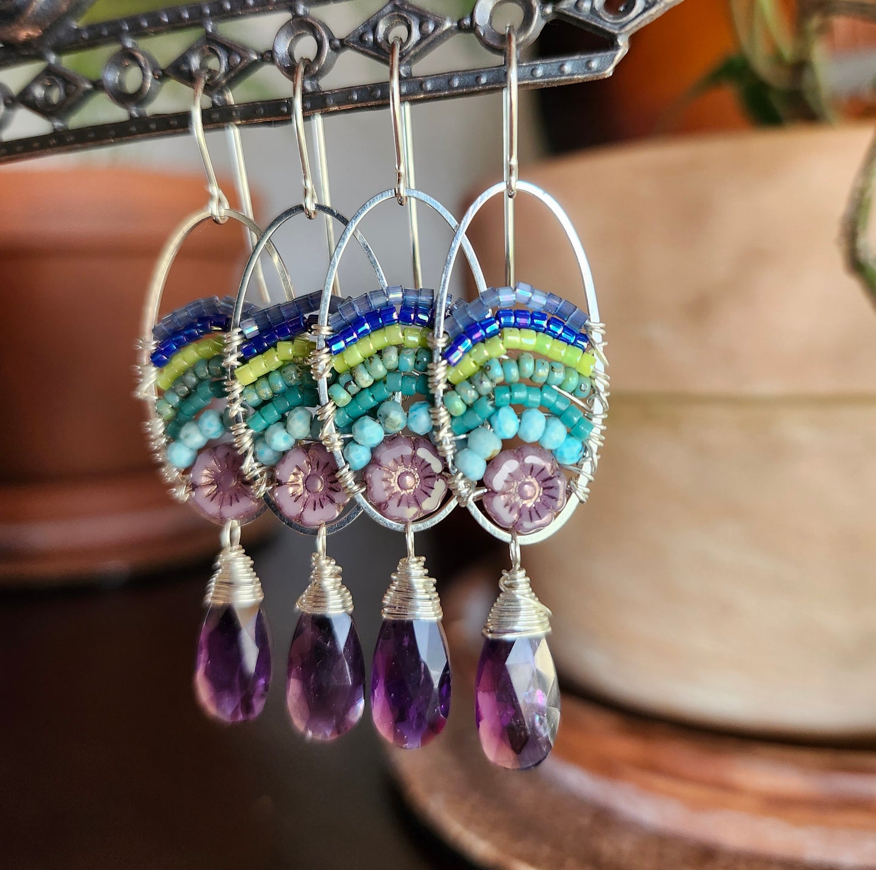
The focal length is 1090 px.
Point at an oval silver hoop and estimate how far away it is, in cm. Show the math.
Location: (598, 367)
Edges: (519, 180), (556, 530)
Apparent span = sqrt((556 - 519)^2 + (530 - 180)^2) = 352 px
Real span: about 2.9 cm
Depth = focal length * real span / apparent span = 1090 * 2.9 / 352 = 9.0 cm
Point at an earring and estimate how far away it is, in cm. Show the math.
Location: (538, 476)
Edges: (511, 34), (517, 765)
Apparent span = sqrt((517 - 511)^2 + (765 - 34)^2) = 731 px
Real span: about 6.1 cm
Depth = focal length * real span / apparent span = 1090 * 6.1 / 731 = 9.1 cm
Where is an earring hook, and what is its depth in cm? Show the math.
Location: (205, 153)
Edges: (198, 74), (219, 222)
Apparent span = sqrt((219 - 198)^2 + (222 - 74)^2) = 149 px
Real span: about 1.3 cm
Depth = focal length * real span / apparent span = 1090 * 1.3 / 149 = 9.5 cm
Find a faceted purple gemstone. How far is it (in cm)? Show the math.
Location: (517, 701)
Edges: (517, 638), (519, 769)
Apparent span = sqrt((519 - 517)^2 + (769 - 638)^2) = 131 px
Real span: about 1.1 cm
Depth = focal length * real span / apparent span = 1090 * 1.1 / 131 = 9.2 cm
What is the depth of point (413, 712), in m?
0.09
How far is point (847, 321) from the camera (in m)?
0.10
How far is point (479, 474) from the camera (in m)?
0.09
